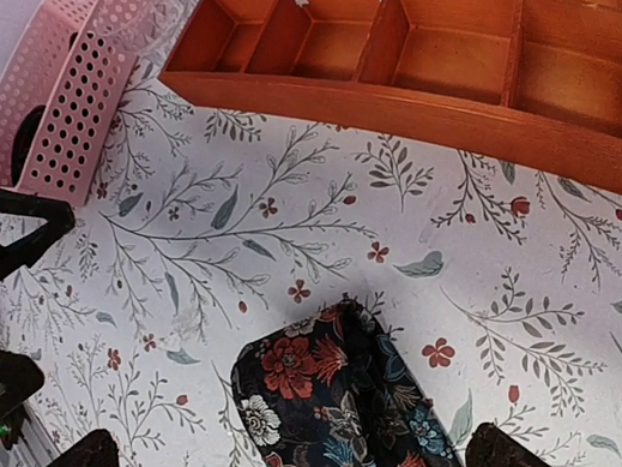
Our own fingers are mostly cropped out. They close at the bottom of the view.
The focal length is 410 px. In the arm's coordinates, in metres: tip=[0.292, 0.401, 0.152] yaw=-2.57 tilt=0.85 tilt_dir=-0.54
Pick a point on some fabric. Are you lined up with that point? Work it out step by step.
Fabric: at (337, 414)
Spot straight below the gripper: (401, 400)
Gap right in the picture ~ -0.018 m
Gap up in the picture ~ 0.000 m
Picture right, in the arm's axes = (cos(yaw), sin(yaw)) = (cos(-2.57), sin(-2.57)) = (-0.841, -0.541)
Picture up, in the arm's axes = (-sin(yaw), cos(yaw)) = (0.541, -0.841)
Move = gap right * picture right + gap up * picture up = -0.018 * (-0.841, -0.541) + 0.000 * (0.541, -0.841) = (0.015, 0.010) m
Goal = tip + move = (0.292, 0.401) + (0.015, 0.010) = (0.307, 0.411) m
Distance to move = sqrt(0.015**2 + 0.010**2) = 0.018 m
Lined up (within 0.02 m)? 0.018 < 0.02, so yes
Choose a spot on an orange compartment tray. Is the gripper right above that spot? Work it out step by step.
Orange compartment tray: at (581, 95)
Spot straight below the gripper: (401, 400)
Gap right in the picture ~ 0.137 m
Gap up in the picture ~ 0.161 m
Picture right, in the arm's axes = (cos(yaw), sin(yaw)) = (cos(-2.57), sin(-2.57)) = (-0.841, -0.541)
Picture up, in the arm's axes = (-sin(yaw), cos(yaw)) = (0.541, -0.841)
Move = gap right * picture right + gap up * picture up = 0.137 * (-0.841, -0.541) + 0.161 * (0.541, -0.841) = (-0.028, -0.210) m
Goal = tip + move = (0.292, 0.401) + (-0.028, -0.210) = (0.264, 0.191) m
Distance to move = sqrt((-0.028)**2 + (-0.210)**2) = 0.212 m
Lined up (within 0.02 m)? 0.212 >= 0.02, so no
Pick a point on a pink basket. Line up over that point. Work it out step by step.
Pink basket: at (78, 81)
Spot straight below the gripper: (401, 400)
Gap right in the picture ~ -0.255 m
Gap up in the picture ~ 0.279 m
Picture right, in the arm's axes = (cos(yaw), sin(yaw)) = (cos(-2.57), sin(-2.57)) = (-0.841, -0.541)
Picture up, in the arm's axes = (-sin(yaw), cos(yaw)) = (0.541, -0.841)
Move = gap right * picture right + gap up * picture up = -0.255 * (-0.841, -0.541) + 0.279 * (0.541, -0.841) = (0.365, -0.097) m
Goal = tip + move = (0.292, 0.401) + (0.365, -0.097) = (0.657, 0.304) m
Distance to move = sqrt(0.365**2 + (-0.097)**2) = 0.378 m
Lined up already (within 0.02 m)? 0.378 >= 0.02, so no
